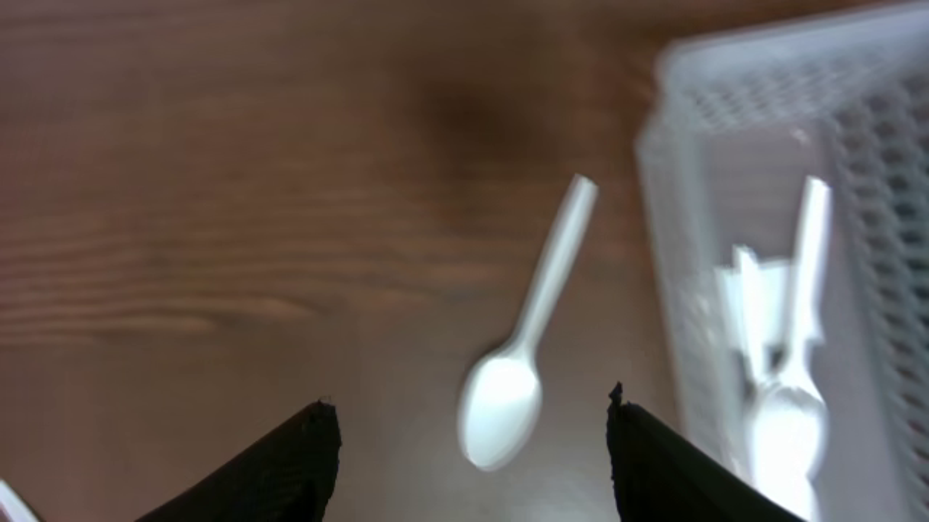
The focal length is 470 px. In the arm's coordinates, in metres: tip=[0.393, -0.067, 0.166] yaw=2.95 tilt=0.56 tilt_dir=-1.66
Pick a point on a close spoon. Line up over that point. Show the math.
Close spoon: at (501, 393)
Going straight down, the gripper lands at: (485, 350)
Gap right in the image ≈ 0.010 m
Gap up in the image ≈ -0.024 m
Image right, in the arm's axes = (cos(yaw), sin(yaw)) = (cos(2.95), sin(2.95)) = (-0.982, 0.190)
Image up, in the arm's axes = (-sin(yaw), cos(yaw)) = (-0.190, -0.982)
Move = gap right * image right + gap up * image up = 0.010 * (-0.982, 0.190) + (-0.024) * (-0.190, -0.982) = (-0.005, 0.025) m
Goal = tip + move = (0.393, -0.067) + (-0.005, 0.025) = (0.388, -0.042) m
Length of the move = sqrt((-0.005)^2 + 0.025^2) = 0.025 m
Lined up already (within 0.02 m)? 0.025 >= 0.02, so no
